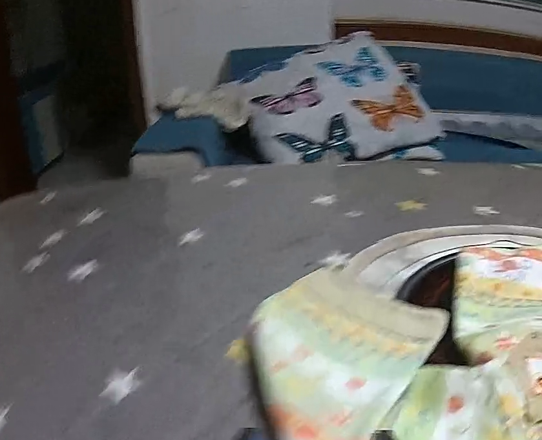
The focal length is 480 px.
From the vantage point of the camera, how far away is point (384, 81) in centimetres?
155.5

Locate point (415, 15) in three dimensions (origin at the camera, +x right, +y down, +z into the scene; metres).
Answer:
(0.668, -1.045, 2.180)

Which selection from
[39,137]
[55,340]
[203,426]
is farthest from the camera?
[39,137]

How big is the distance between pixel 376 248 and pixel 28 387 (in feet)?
0.93

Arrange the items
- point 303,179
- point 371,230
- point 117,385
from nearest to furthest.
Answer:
1. point 117,385
2. point 371,230
3. point 303,179

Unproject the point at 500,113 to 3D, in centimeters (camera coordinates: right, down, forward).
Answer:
(90.2, -47.0, 177.9)

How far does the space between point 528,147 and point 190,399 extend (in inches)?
72.81

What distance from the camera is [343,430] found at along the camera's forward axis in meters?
0.20

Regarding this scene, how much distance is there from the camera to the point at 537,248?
37.1 centimetres

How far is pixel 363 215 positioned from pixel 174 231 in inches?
6.87

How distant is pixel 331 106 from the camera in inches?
58.95

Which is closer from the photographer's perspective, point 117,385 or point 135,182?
point 117,385

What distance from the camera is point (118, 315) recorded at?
332 millimetres

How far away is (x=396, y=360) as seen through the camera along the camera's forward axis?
239 mm

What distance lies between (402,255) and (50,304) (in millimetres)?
284

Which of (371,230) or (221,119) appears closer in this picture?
(371,230)

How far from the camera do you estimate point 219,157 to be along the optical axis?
1342 mm

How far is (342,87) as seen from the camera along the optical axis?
1.53 m

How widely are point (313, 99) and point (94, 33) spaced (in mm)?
2751

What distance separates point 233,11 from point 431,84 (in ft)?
2.69

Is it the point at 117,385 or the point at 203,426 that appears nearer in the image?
the point at 203,426

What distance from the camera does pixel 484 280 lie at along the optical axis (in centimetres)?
33.1

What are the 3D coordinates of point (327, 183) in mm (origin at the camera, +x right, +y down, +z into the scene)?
(61, -40, 526)
